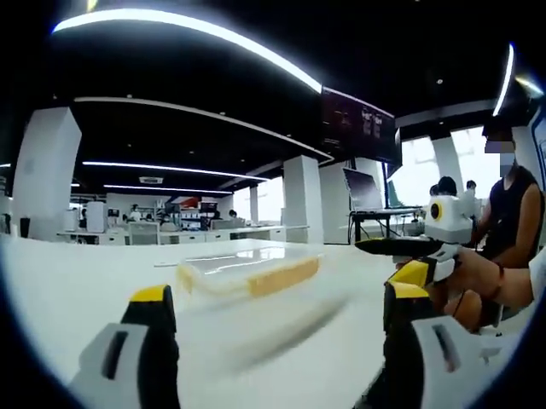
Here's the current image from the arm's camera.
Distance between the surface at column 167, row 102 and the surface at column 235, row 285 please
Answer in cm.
325.2 cm
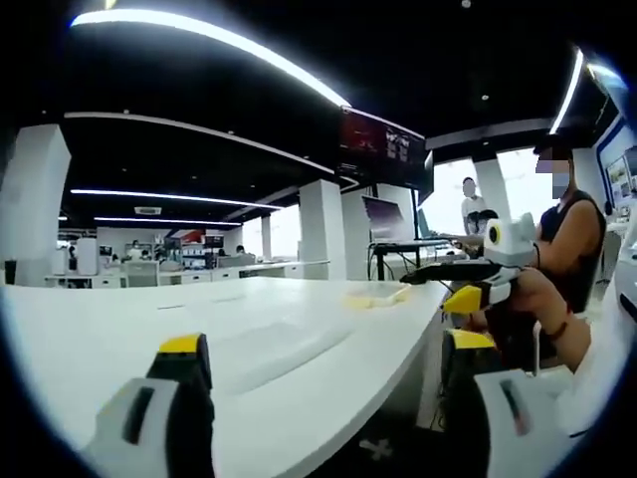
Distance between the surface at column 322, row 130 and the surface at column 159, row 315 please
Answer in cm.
354.7 cm
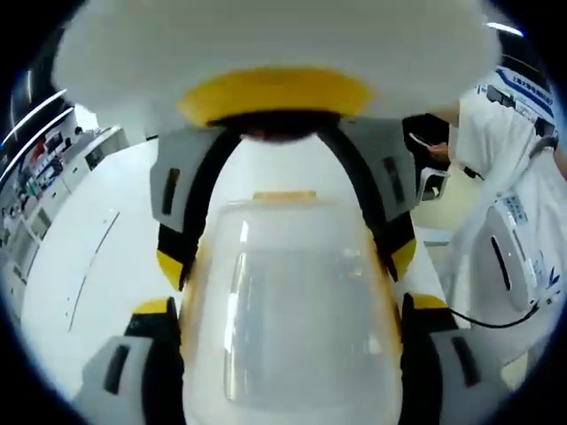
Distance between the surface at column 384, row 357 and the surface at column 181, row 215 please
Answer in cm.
20.9 cm
